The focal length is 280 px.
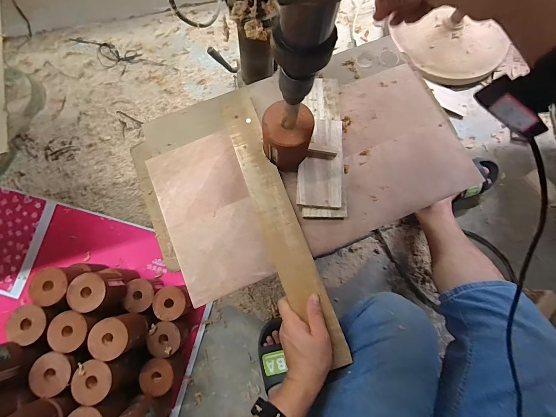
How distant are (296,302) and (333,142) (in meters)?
0.278

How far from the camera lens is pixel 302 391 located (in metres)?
0.375

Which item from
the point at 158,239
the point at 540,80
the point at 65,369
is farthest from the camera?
the point at 65,369

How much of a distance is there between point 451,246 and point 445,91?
553 millimetres

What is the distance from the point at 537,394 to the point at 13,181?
125.3cm

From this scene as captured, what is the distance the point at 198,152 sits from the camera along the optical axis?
1.651ft

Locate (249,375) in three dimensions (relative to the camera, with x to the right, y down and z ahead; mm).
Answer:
(-75, 429, 727)

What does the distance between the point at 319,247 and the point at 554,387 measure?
0.385 metres

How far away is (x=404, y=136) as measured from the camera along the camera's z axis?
52.5cm

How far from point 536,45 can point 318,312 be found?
38.9cm

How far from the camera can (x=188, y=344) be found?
73.3 centimetres

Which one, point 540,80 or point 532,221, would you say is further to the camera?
point 532,221

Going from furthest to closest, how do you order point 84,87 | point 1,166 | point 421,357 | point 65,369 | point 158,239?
point 84,87 → point 1,166 → point 65,369 → point 158,239 → point 421,357

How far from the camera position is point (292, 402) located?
366mm

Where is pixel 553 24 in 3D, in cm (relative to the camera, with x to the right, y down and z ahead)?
(23.3, -15.6, 24.3)

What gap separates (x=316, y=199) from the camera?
46.8 centimetres

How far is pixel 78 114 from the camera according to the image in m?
0.848

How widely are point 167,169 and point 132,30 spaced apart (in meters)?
0.808

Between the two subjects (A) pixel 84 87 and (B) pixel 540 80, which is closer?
(B) pixel 540 80

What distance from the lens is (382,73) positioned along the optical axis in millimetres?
559

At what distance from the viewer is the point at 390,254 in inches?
32.33

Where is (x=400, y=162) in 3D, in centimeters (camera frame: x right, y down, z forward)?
(22.3, -8.6, 52.0)

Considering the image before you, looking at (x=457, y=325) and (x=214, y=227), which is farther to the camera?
(x=457, y=325)
